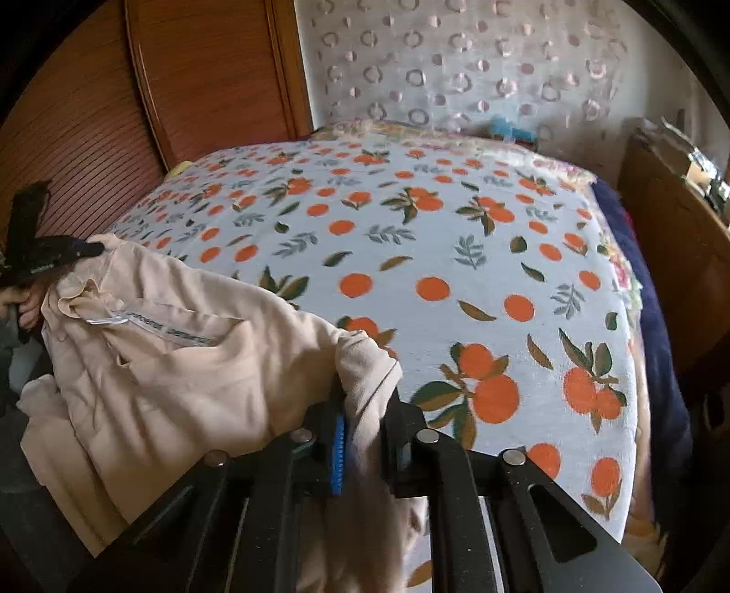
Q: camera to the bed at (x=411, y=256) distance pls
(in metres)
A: 0.243 m.
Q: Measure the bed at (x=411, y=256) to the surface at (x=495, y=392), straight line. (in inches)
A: 5.3 in.
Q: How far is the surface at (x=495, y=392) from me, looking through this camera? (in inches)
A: 6.2 in.
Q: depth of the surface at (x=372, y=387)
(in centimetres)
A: 9.8 cm.
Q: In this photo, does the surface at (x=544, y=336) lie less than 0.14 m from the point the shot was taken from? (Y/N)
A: N.
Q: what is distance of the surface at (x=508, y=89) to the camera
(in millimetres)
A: 1183 mm.
